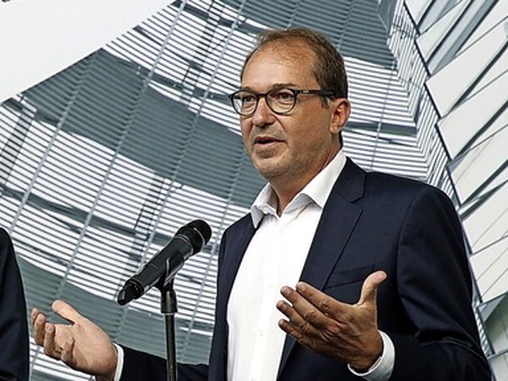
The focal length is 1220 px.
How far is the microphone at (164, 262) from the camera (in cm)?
252.9
